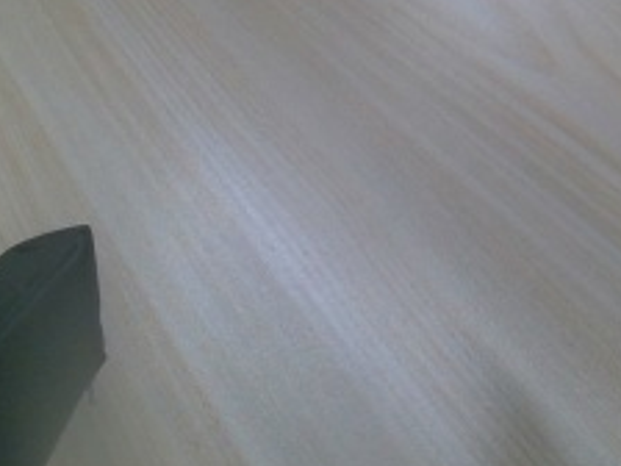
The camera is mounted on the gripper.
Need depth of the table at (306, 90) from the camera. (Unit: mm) 175mm
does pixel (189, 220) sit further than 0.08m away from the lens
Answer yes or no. yes
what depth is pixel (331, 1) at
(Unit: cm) 19.3cm
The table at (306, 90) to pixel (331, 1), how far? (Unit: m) 0.039m
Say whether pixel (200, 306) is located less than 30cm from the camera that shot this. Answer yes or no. yes
